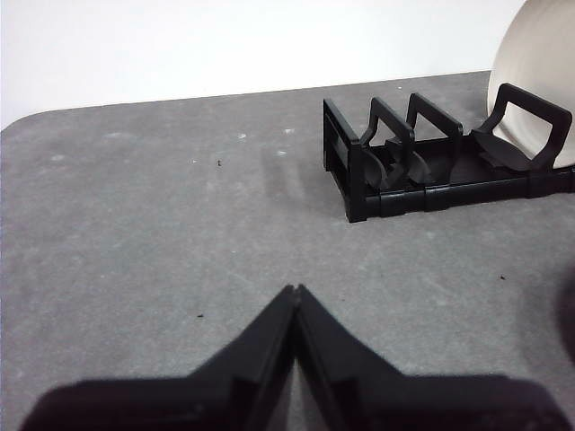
[request] Distance of the surface at (543, 62) from the lens, in cm? No need to be exact. Leave out the unit.
[reply] 43
[request] Please compute the straight-line distance between the surface at (257, 288) and the surface at (297, 56). I need it in cm. No need to be exact. Leave out the unit.
[reply] 54
[request] Distance to the surface at (331, 67) exceeds distance to the surface at (30, 408) by how much, in cm? No need to be exact. Leave out the unit.
[reply] 51
[request] For this image, determine the depth of the surface at (297, 56). I need it in cm. No need to be exact. Leave out the unit.
[reply] 72
[request] Determine whether the surface at (257, 288) is located at a distance greater than 40 cm from the camera. Reply YES or NO.
[reply] NO
[request] Find the depth of the surface at (134, 374). I need it in cm. No need to be exact. Leave out the unit.
[reply] 25
[request] I want to know how far the surface at (473, 344) is from the camera. I need it in cm. No need to be exact. Leave out the unit.
[reply] 25
